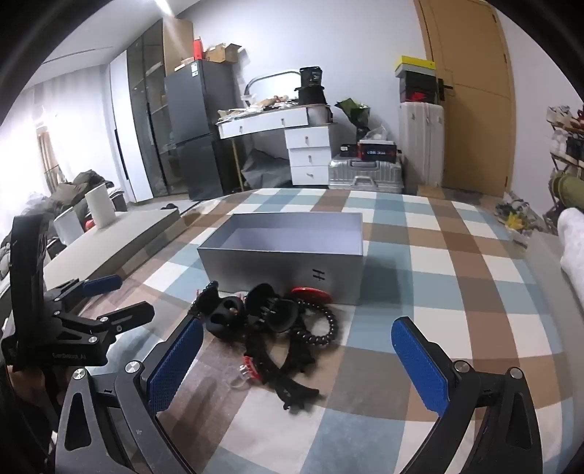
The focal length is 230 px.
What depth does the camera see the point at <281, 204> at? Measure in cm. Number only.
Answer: 50.2
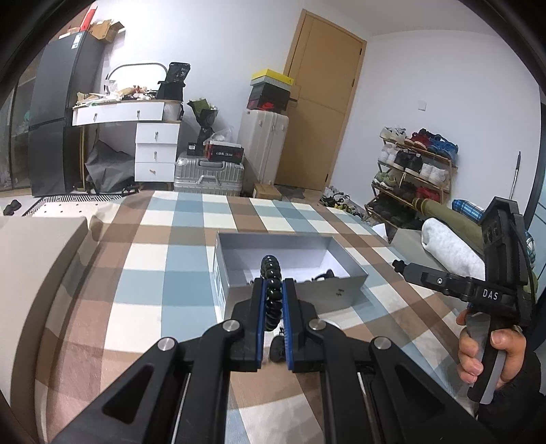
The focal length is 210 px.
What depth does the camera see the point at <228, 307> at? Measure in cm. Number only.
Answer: 19.6
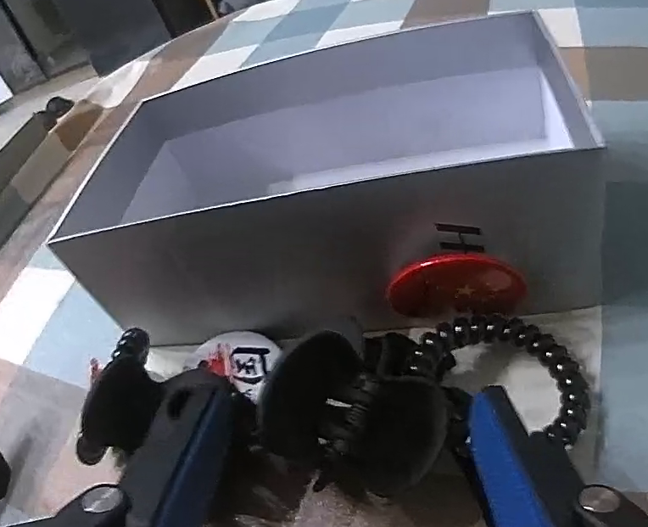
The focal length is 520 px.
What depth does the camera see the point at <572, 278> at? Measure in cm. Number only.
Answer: 14.8
